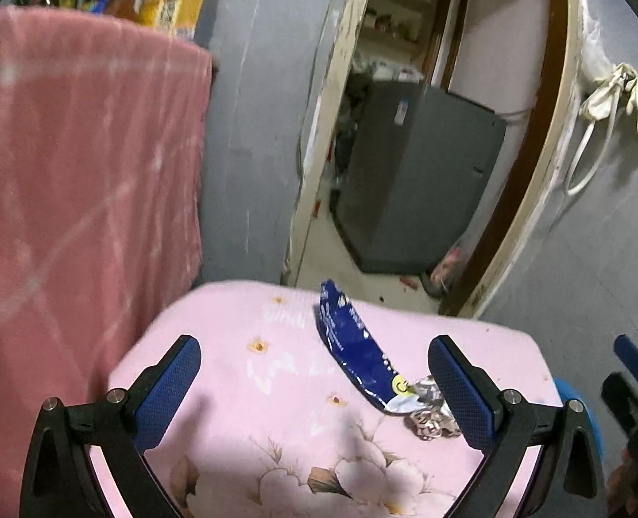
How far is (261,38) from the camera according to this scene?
14.38 inches

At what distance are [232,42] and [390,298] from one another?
1.052 m

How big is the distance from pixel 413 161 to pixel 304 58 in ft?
2.068

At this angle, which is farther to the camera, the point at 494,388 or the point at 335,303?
the point at 335,303

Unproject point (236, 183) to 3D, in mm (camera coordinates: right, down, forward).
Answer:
(-169, -156, 529)

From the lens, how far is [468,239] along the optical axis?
1.109 metres

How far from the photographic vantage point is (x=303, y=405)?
17.4cm

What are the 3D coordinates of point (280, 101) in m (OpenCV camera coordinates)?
(-0.071, -0.297, 0.449)

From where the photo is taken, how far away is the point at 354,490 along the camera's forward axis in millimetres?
126

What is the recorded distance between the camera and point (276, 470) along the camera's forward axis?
128 mm

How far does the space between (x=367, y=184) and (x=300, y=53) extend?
80.7 centimetres

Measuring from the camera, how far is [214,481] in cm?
10.9

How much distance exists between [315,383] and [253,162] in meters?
0.448

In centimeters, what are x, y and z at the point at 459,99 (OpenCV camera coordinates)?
(52.5, -59.0, 78.0)

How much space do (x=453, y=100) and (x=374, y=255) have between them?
0.727 meters

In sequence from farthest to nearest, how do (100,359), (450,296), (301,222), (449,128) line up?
(450,296) > (449,128) > (301,222) > (100,359)

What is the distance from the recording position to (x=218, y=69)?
0.386m

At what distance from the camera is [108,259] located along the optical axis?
0.577ft

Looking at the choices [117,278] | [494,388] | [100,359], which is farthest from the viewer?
[117,278]

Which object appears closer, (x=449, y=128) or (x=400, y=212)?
(x=449, y=128)

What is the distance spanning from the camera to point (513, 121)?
84.3 centimetres

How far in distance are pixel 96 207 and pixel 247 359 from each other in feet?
0.537
